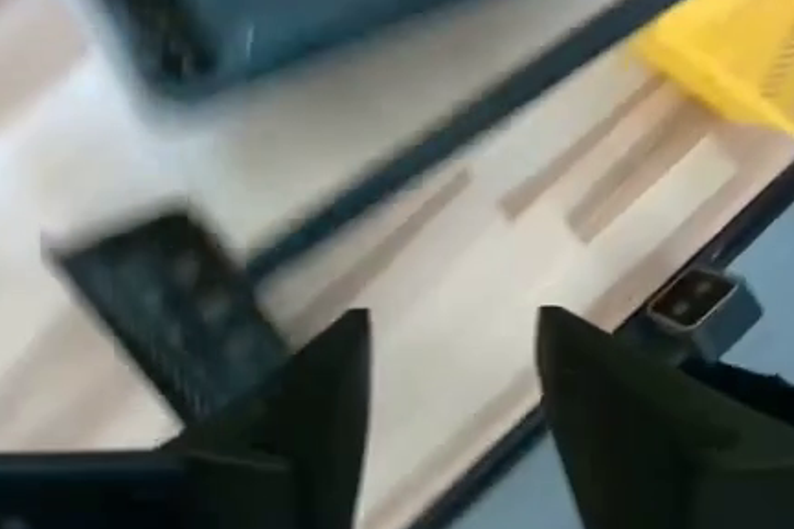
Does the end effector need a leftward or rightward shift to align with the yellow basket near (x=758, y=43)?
Horizontally, the yellow basket near (x=758, y=43) is offset from the gripper to the right.
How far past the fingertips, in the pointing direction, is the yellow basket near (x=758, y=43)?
The fingertips would draw even with the yellow basket near (x=758, y=43) after a forward move of 296 mm.
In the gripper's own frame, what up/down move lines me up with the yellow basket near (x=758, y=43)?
The up/down offset of the yellow basket near (x=758, y=43) from the tool axis, in the gripper frame, is 40 mm up.
